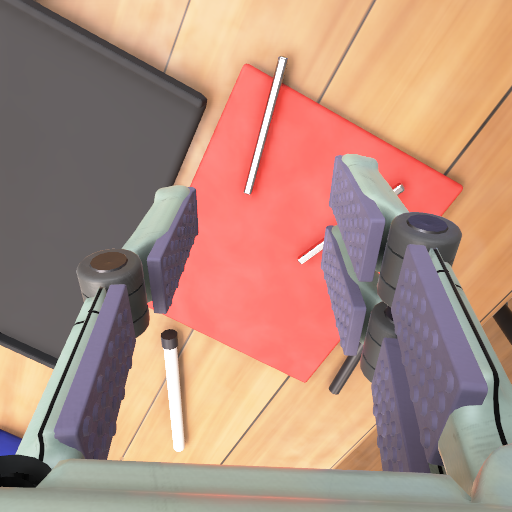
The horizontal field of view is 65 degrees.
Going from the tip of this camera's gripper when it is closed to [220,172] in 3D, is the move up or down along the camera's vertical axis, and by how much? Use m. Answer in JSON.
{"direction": "up", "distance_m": 0.072}

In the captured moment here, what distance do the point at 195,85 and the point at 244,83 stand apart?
1.79 inches

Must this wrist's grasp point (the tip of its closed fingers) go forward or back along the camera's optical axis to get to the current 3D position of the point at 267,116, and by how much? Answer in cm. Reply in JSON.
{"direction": "forward", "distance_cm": 21.2}

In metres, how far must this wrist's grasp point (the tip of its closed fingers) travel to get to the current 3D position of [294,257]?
0.28

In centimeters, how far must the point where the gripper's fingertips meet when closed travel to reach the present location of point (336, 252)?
2.5

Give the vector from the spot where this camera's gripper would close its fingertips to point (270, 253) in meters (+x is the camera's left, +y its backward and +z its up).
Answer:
(-0.013, -0.280, -0.004)

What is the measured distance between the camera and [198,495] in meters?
0.04

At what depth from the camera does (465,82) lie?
1.067 ft

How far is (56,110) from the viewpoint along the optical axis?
36.6 centimetres

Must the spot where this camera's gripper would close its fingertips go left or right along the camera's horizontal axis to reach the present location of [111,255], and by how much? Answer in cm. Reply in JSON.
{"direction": "left", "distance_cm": 3.7}

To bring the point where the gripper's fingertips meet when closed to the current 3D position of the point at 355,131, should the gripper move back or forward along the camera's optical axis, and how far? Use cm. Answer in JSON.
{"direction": "forward", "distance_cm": 21.6}

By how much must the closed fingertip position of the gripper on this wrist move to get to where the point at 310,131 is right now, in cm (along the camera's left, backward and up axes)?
(-4.5, -22.0, 10.2)

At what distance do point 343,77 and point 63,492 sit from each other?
35.5 centimetres

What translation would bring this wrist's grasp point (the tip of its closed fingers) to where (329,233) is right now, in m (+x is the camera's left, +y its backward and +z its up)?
(-0.024, -0.012, 0.002)

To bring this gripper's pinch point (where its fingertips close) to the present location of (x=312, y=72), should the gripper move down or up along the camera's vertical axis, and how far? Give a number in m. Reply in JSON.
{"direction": "up", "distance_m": 0.146}

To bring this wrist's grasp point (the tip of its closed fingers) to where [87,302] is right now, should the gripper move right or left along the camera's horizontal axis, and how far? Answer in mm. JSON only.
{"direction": "left", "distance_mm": 40}

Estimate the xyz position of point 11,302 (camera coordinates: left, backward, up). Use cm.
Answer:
(28.9, -47.8, -5.5)

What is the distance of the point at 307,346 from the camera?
45.8 centimetres

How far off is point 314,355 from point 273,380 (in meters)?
0.07

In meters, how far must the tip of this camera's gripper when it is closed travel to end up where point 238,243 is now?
0.28
